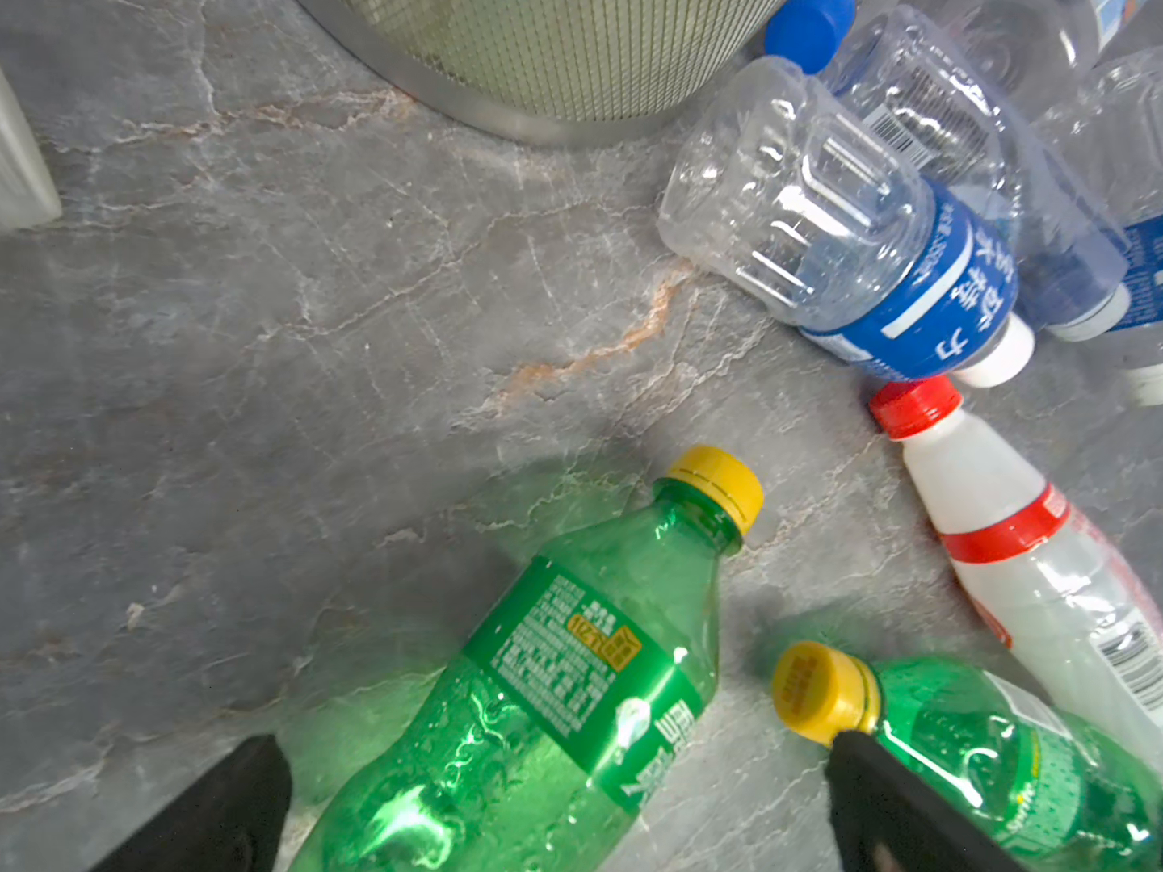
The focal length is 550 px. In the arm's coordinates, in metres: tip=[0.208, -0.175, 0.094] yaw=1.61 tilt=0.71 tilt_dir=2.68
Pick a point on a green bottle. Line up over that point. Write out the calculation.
Green bottle: pixel (457, 841)
Going straight down, the gripper lands at: (480, 714)
Gap right in the image ≈ -0.006 m
Gap up in the image ≈ -0.023 m
Image right, in the arm's axes = (cos(yaw), sin(yaw)) = (cos(1.61), sin(1.61)) = (-0.039, 0.999)
Image up, in the arm's axes = (-sin(yaw), cos(yaw)) = (-0.999, -0.039)
Move = gap right × image right + gap up × image up = -0.006 × (-0.039, 0.999) + (-0.023) × (-0.999, -0.039) = (0.023, -0.005) m
Goal = tip + move = (0.208, -0.175) + (0.023, -0.005) = (0.231, -0.180) m
Length of the move = √(0.023² + (-0.005)²) = 0.024 m
Lined up before the move (within 0.02 m)? 0.024 ≥ 0.02, so no
